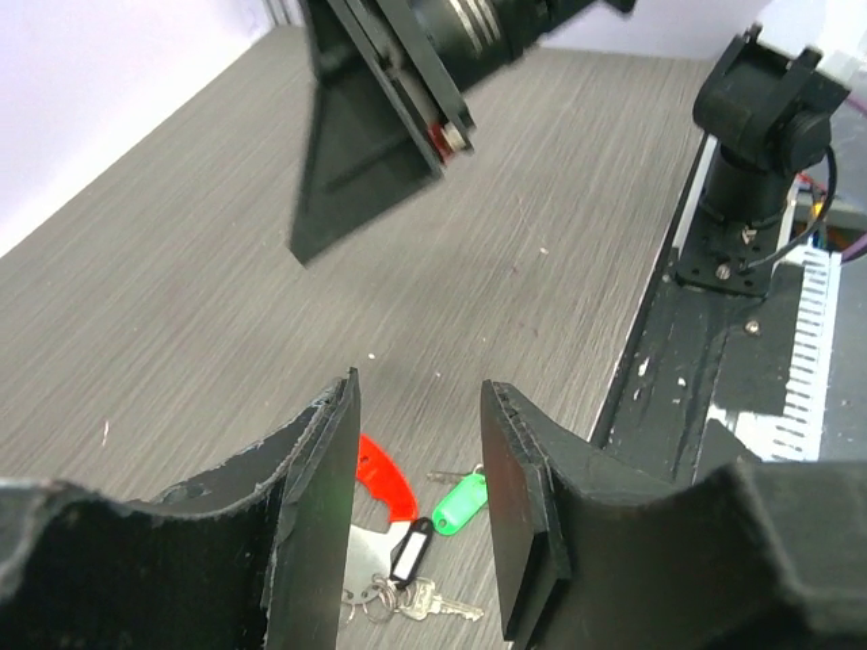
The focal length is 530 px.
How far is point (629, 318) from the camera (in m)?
0.432
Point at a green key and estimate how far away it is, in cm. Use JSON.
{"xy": [468, 497], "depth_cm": 36.4}
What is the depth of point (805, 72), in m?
0.342
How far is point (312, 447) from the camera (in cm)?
9.4
